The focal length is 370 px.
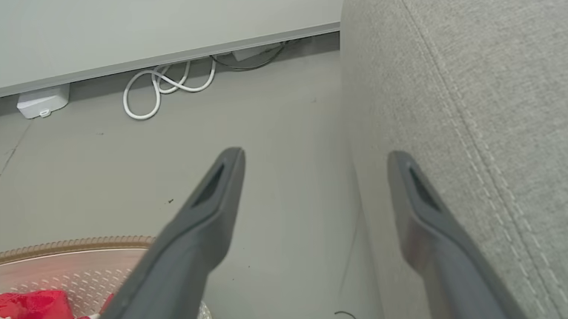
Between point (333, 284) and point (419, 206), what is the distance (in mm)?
414

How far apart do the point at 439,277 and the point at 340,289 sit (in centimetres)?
41.7

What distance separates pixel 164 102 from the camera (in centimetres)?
75.7

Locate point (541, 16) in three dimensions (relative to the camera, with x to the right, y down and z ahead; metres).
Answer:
(0.136, -0.076, 0.173)

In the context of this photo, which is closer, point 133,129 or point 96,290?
point 96,290

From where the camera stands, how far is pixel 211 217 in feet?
0.28

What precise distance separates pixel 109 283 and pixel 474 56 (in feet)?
1.40

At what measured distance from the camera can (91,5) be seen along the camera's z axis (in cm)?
63.8

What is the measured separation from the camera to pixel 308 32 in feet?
2.33

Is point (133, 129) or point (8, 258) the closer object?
point (8, 258)

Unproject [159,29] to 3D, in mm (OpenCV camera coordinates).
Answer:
(-233, -243, 683)

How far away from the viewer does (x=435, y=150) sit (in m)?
0.18

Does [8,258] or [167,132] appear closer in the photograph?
[8,258]

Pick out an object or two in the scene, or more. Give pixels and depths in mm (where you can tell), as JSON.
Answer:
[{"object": "coiled white cable", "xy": [165, 86]}, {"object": "small white box", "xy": [41, 102], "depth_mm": 791}]

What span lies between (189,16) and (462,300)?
0.70 metres

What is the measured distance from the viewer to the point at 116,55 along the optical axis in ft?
2.36

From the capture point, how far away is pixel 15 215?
0.64 m

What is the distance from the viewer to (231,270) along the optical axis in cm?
50.2
